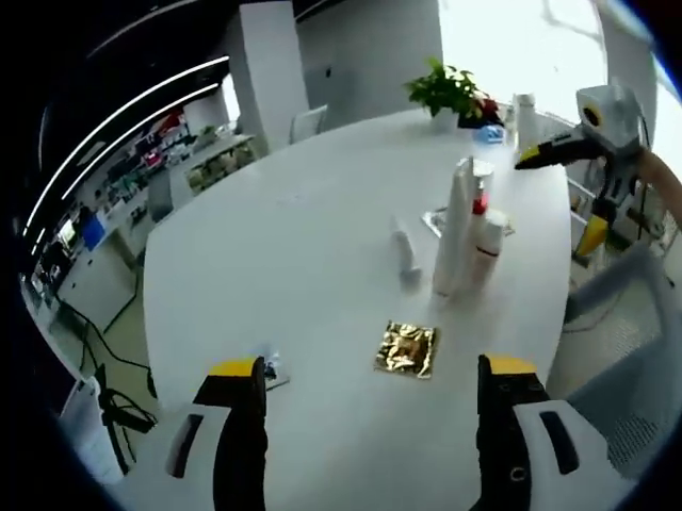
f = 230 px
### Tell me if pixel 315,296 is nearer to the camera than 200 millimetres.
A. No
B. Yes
A. No

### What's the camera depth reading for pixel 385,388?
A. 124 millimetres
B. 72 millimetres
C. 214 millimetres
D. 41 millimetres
C. 214 millimetres

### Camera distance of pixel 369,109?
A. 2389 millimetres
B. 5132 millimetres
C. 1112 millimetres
A. 2389 millimetres

